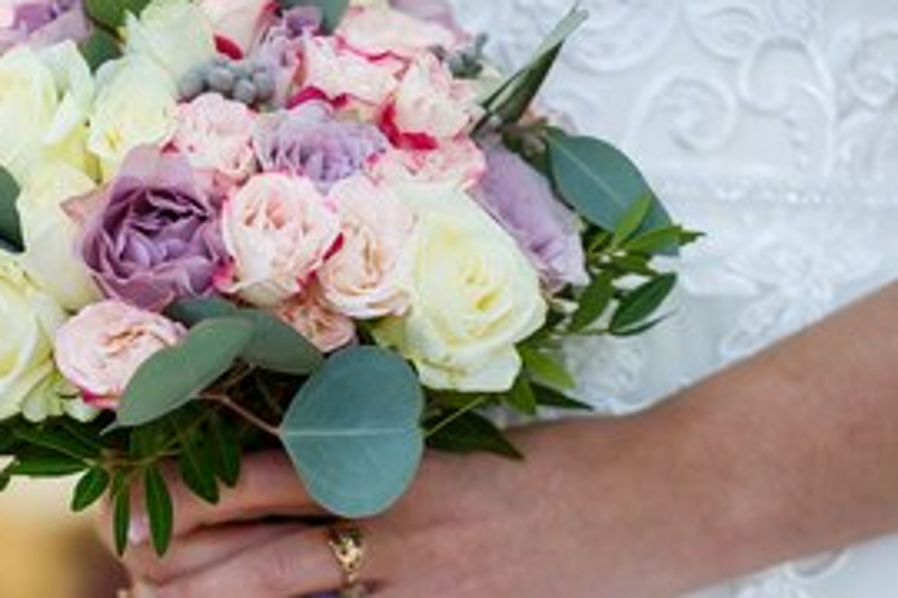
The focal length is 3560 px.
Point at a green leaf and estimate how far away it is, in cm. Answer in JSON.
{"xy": [357, 430], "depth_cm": 111.3}
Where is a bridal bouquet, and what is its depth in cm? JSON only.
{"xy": [184, 343], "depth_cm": 107.6}
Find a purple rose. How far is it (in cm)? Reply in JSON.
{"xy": [151, 230], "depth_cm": 111.1}
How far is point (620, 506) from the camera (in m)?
1.216
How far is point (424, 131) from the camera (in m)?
1.136
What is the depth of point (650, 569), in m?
1.224
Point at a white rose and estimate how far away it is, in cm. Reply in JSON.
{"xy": [463, 294], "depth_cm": 110.3}
